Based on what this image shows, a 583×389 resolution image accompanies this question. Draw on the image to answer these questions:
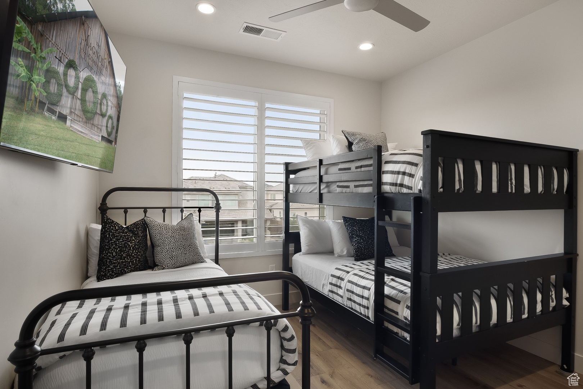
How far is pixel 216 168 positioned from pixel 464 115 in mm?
2339

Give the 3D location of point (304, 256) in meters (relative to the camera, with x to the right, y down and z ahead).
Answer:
(0.12, 0.59, 3.05)

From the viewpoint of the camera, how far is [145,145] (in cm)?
286

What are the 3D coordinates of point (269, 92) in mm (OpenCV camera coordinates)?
(-225, -1057, 3311)

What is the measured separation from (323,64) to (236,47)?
932 millimetres

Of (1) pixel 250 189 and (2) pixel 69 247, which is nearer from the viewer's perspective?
(2) pixel 69 247

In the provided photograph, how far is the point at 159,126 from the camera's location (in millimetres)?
2908

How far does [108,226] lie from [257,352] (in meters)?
1.42

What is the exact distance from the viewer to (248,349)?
134 centimetres

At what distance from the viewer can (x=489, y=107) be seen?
8.83ft

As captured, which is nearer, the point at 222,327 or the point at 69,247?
the point at 222,327

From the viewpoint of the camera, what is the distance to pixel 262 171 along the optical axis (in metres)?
3.28

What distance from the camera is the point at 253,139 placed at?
10.6 ft

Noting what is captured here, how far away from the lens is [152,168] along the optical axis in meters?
2.87

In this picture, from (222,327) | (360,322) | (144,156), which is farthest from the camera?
(144,156)

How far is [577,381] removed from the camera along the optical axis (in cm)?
199

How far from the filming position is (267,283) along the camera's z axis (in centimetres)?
329

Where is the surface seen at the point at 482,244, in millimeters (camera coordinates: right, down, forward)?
(1624, 427, 2729)

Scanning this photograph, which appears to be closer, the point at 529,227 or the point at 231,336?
the point at 231,336

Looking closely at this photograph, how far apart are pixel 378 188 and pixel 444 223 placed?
4.63 feet

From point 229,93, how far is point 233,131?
0.38m

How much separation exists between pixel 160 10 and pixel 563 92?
2930 mm

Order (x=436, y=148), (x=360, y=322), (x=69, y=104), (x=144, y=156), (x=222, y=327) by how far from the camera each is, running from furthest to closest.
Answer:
(x=144, y=156), (x=360, y=322), (x=436, y=148), (x=69, y=104), (x=222, y=327)
